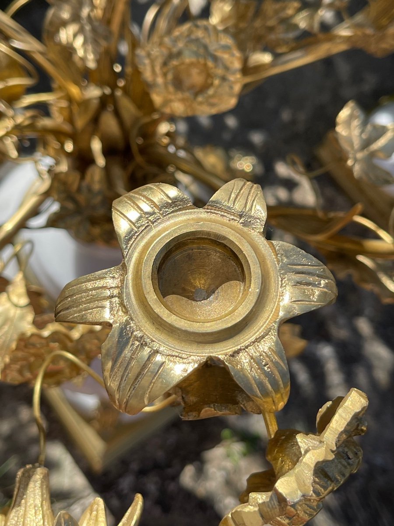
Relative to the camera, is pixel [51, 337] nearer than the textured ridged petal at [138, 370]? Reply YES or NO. NO
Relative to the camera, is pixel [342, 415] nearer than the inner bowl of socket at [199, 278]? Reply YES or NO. YES
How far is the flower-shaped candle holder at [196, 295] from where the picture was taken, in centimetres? About 16.3 centimetres
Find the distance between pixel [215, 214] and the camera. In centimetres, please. About 16.3 centimetres
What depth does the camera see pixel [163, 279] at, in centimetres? About 16.0 centimetres
